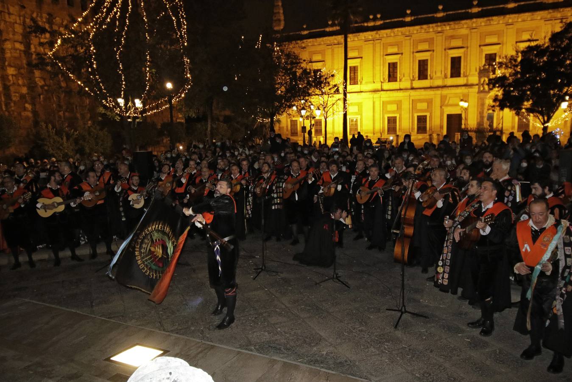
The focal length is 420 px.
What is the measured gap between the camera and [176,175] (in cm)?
1161

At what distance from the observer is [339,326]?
6.14 m

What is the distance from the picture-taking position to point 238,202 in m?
11.0

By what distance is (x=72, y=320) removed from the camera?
661 cm

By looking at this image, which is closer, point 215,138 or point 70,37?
point 70,37

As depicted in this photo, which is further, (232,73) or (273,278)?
(232,73)

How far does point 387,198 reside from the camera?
392 inches

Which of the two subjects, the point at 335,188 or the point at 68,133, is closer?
the point at 335,188

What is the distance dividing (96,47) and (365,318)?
2314 cm

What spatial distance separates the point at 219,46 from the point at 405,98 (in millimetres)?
28017

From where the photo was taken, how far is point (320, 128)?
5172 centimetres

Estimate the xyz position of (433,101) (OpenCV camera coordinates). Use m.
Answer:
(16.95, -10.30, 47.81)

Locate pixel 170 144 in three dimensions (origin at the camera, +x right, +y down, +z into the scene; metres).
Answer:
(-7.41, -2.96, 26.77)

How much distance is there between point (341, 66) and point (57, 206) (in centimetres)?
4602

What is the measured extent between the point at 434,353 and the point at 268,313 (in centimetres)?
258

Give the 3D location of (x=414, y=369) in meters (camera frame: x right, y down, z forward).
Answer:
(1.53, 2.13, 4.98)

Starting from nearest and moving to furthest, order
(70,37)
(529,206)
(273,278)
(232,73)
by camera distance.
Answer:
(529,206) → (273,278) → (70,37) → (232,73)

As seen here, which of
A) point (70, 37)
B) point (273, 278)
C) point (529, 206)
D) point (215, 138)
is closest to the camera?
point (529, 206)

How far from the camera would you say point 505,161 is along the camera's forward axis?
7.57 metres

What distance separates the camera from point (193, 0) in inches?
1187

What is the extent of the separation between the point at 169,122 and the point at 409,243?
3238 centimetres

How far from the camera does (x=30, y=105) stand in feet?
95.4

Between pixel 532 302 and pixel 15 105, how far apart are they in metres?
31.9
